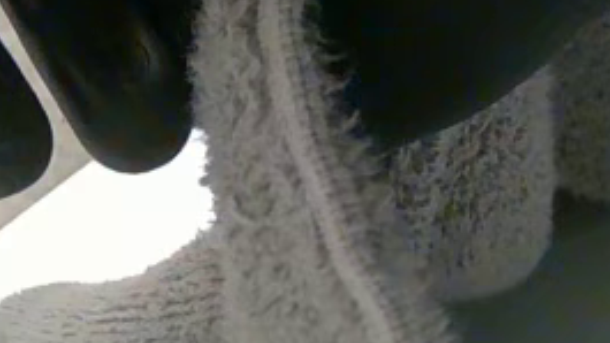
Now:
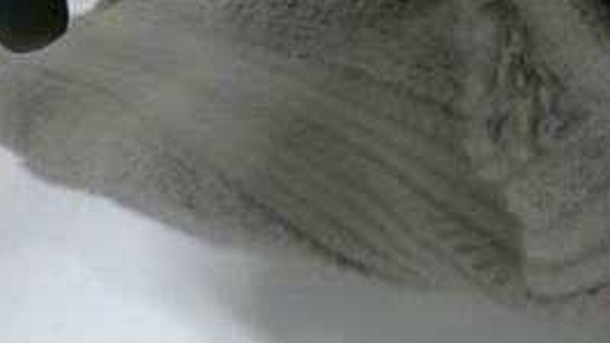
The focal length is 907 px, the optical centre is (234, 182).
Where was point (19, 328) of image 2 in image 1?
out of view
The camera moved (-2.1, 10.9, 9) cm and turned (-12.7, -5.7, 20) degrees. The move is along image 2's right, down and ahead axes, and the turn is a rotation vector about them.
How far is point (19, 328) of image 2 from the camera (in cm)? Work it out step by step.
Same point in image 1: out of view, so can't triangulate
Depth ≈ 39.9 cm
